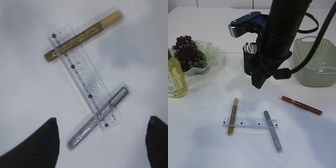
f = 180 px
[request] The gripper must shift which way to line up with the ruler seen at (x=85, y=77), left or right?
[reply] left
[request] Is the gripper going to be short of the ruler seen at (x=85, y=77) even after moving 210 mm in the direction it points?
[reply] nope
